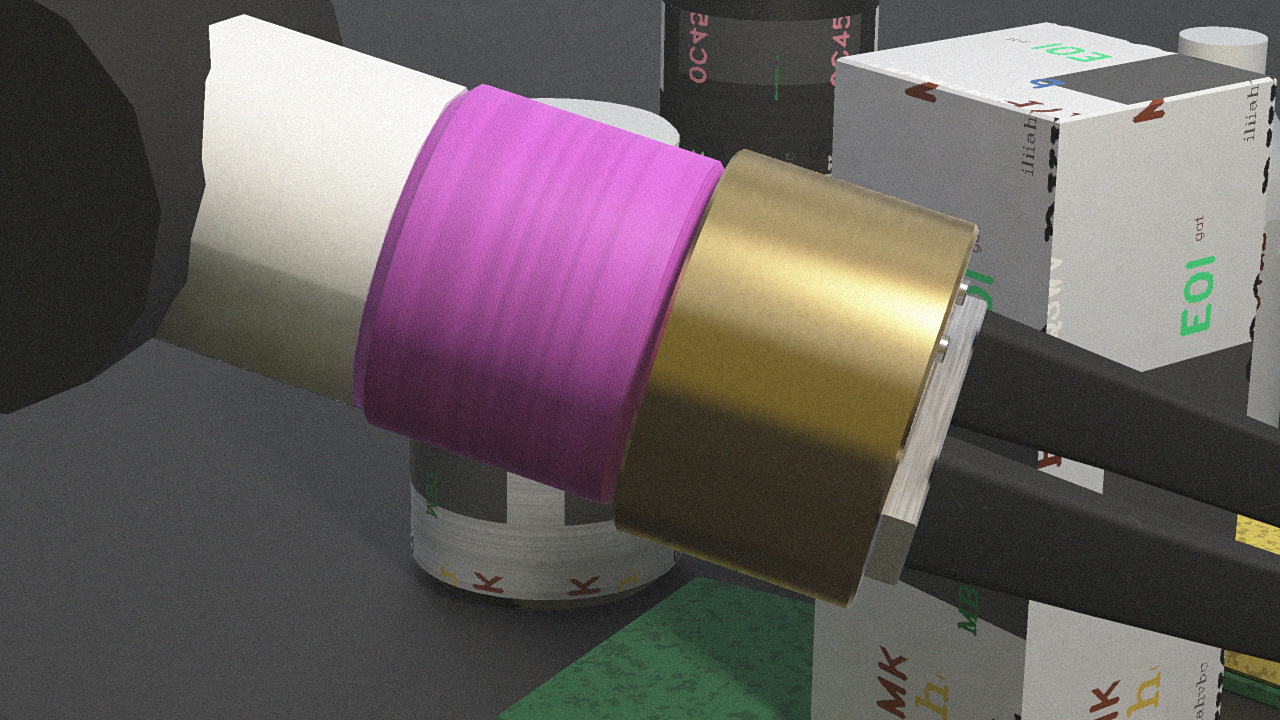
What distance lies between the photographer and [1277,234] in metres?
0.971

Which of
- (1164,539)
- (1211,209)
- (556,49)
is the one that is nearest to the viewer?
(1164,539)

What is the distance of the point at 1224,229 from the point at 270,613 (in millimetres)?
341

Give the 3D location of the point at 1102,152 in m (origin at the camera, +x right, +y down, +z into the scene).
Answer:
(0.099, -0.045, 0.608)

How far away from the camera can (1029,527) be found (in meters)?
0.466

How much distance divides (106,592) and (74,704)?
7.8 cm

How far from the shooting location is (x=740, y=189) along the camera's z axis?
48.8 centimetres

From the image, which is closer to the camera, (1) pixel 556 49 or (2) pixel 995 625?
(2) pixel 995 625

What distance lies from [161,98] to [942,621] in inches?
10.09

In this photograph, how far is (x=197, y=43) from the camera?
1.637 ft

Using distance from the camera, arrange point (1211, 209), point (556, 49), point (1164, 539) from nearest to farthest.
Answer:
1. point (1164, 539)
2. point (1211, 209)
3. point (556, 49)

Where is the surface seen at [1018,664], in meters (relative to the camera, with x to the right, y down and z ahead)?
(0.086, 0.069, 0.640)

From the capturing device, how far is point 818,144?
972 millimetres

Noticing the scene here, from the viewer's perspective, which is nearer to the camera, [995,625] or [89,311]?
[89,311]

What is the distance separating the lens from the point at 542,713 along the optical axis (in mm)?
717

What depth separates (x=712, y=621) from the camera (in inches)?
30.39

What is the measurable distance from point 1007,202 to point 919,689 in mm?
126

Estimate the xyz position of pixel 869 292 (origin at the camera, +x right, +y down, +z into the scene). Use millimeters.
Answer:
(39, -11, 477)

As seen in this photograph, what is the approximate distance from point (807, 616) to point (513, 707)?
0.098m

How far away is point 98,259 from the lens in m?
0.481

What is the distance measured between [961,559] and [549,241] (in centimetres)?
8.8

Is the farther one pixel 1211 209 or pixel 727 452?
pixel 1211 209

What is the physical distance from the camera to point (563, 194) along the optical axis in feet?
1.598
